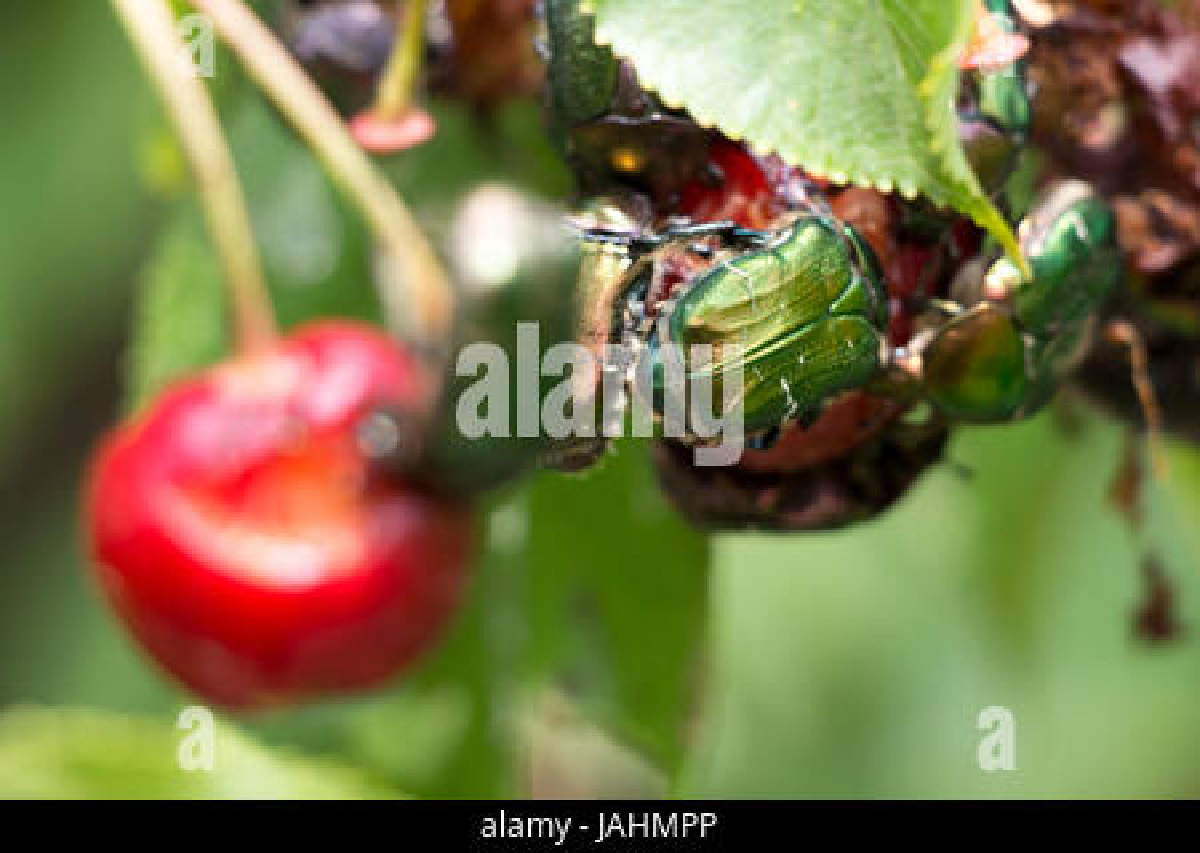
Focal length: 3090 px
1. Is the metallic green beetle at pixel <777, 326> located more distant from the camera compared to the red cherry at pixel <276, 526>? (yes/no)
no
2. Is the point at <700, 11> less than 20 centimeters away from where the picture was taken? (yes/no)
yes
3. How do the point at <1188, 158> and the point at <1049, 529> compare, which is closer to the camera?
point at <1188, 158>
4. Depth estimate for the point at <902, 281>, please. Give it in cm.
13.4
